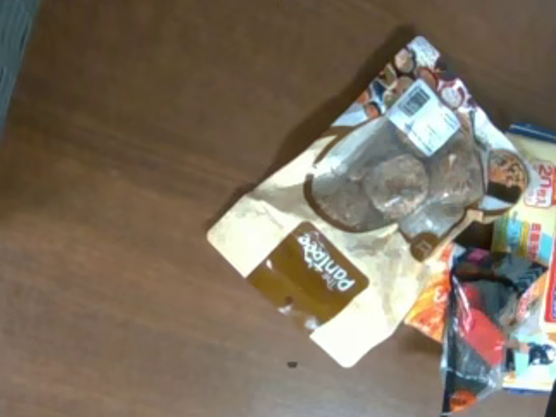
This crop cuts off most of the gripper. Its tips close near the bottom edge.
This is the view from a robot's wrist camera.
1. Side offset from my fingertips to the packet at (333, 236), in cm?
right by 4.2 cm
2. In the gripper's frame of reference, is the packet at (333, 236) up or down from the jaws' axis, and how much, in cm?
down by 12.8 cm
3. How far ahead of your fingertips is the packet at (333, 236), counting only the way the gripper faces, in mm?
297 mm
